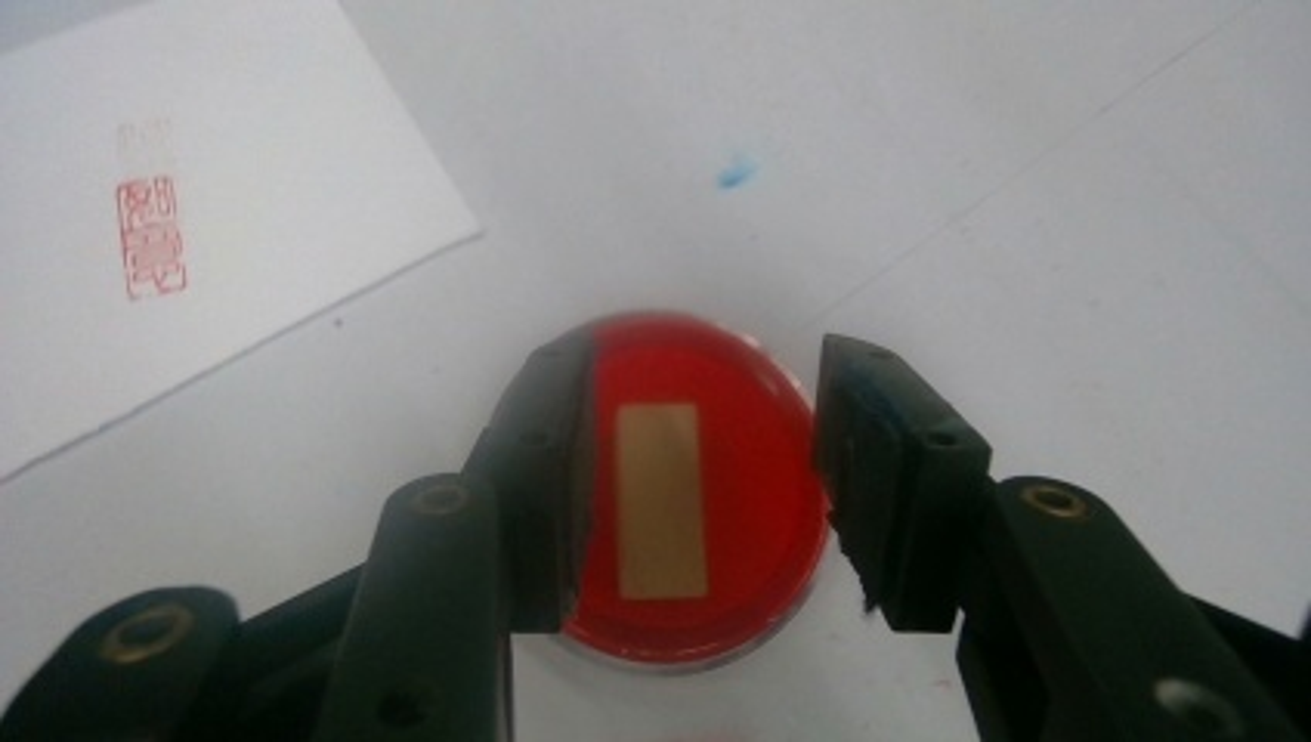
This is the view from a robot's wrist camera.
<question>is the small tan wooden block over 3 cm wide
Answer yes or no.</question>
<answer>no</answer>
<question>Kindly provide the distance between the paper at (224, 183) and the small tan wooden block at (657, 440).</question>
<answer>about 13.3 cm</answer>
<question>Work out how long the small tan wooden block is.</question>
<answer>about 3.5 cm</answer>
